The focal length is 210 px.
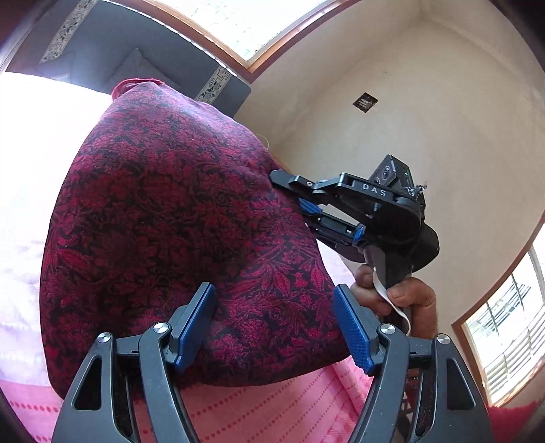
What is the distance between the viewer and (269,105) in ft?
5.146

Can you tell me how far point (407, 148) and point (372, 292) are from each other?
5.368 feet

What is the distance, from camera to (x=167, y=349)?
0.225 feet

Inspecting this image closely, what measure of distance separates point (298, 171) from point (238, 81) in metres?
0.959

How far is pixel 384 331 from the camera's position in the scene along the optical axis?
0.240ft

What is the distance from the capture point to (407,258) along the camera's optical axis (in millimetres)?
193

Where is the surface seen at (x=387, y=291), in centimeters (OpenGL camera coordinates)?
(10.6, -5.7, -17.1)

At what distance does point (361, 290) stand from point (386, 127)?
5.674ft

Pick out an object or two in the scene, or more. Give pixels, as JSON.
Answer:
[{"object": "pink bedspread", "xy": [265, 405]}]

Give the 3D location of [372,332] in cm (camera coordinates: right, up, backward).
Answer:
(4.2, -4.3, -7.5)

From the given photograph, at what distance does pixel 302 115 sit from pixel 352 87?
0.581m

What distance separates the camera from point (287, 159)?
189.8cm

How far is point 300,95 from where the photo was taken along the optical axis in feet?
5.329

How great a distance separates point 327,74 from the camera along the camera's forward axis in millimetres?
1512

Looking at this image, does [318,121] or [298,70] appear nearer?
[298,70]

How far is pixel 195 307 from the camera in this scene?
0.308 ft

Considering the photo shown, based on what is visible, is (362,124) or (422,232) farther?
(362,124)

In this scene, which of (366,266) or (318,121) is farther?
(318,121)
